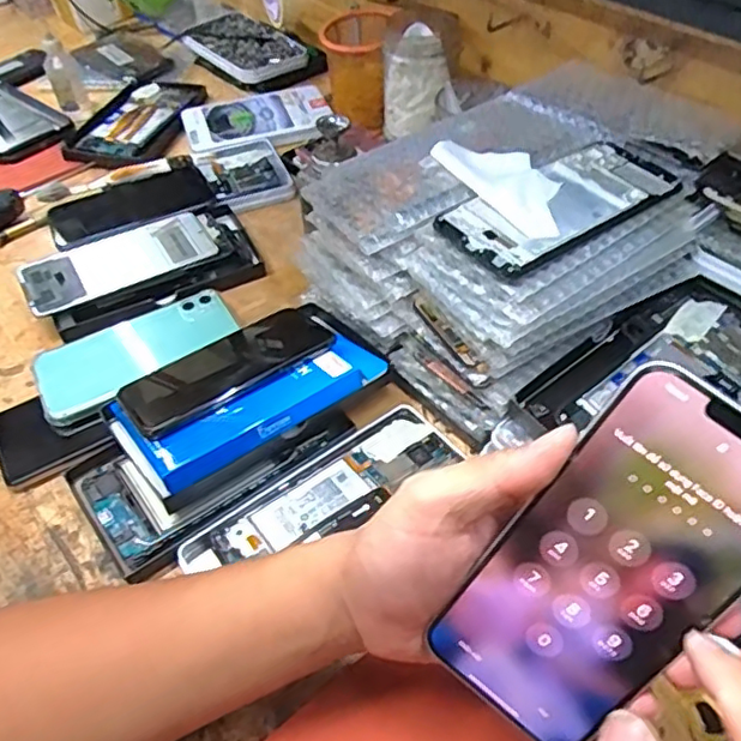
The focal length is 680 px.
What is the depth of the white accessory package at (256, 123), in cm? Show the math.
Edges: (185, 135), (330, 107)
Actual size across the view ≈ 16.5 cm
Apparent size = sqrt((330 - 185)^2 + (135 - 107)^2) = 148 px
Distance from the camera = focal length * actual size / apparent size = 680 * 16.5 / 148 = 75.8 cm
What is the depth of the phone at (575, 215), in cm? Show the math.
Edges: (434, 226), (681, 184)
Actual size across the view ≈ 15.9 cm
Apparent size = sqrt((681 - 434)^2 + (226 - 184)^2) = 251 px
Distance from the camera = focal length * actual size / apparent size = 680 * 15.9 / 251 = 43.1 cm
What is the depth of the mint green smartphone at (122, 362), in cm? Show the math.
Edges: (39, 396), (235, 318)
Actual size across the view ≈ 16.3 cm
Apparent size = sqrt((235 - 39)^2 + (396 - 318)^2) = 211 px
Distance from the camera = focal length * actual size / apparent size = 680 * 16.3 / 211 = 52.5 cm
